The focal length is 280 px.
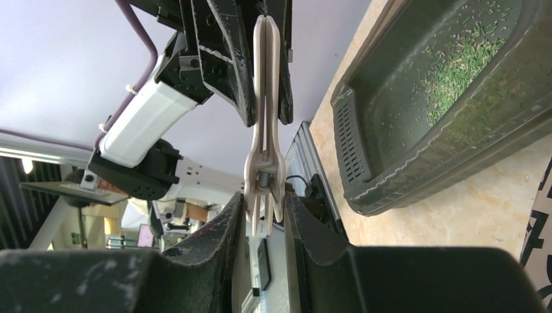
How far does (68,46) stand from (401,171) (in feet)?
2.407

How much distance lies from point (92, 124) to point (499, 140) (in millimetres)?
877

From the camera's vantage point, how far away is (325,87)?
2.588 feet

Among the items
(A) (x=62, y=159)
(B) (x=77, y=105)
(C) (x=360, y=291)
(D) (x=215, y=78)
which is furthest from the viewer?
(A) (x=62, y=159)

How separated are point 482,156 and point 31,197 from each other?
4.513m

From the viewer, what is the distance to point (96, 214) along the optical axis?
3969 millimetres

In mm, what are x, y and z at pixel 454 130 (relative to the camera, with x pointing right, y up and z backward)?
(161, 25, -252)

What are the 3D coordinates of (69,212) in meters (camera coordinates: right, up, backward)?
(-2.857, -0.751, -3.840)

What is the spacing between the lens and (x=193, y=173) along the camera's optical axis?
49.5 centimetres

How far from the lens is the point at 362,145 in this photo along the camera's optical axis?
427 millimetres

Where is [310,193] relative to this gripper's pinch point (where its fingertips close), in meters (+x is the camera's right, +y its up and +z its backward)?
(0.089, -0.067, -0.545)

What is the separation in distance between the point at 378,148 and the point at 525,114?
10.77 inches

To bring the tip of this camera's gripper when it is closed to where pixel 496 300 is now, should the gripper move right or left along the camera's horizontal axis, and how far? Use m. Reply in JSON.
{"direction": "right", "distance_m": 0.028}

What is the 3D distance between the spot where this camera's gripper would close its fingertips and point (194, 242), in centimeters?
7.1

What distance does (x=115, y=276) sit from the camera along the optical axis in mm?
33

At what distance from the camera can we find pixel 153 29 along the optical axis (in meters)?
0.631

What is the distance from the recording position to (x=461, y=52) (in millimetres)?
366

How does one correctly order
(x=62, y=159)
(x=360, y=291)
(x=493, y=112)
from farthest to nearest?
(x=62, y=159) > (x=493, y=112) > (x=360, y=291)

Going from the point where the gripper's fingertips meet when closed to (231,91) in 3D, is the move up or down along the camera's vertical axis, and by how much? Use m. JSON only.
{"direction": "up", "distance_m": 0.060}

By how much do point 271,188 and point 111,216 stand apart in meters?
4.615

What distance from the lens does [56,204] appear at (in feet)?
12.587

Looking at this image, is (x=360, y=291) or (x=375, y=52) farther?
(x=375, y=52)

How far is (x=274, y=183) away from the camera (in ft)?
0.471

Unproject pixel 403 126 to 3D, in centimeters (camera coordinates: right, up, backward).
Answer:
(20.3, 5.1, -44.5)

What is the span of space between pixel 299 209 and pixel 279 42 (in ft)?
0.238

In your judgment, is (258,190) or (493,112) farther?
(493,112)
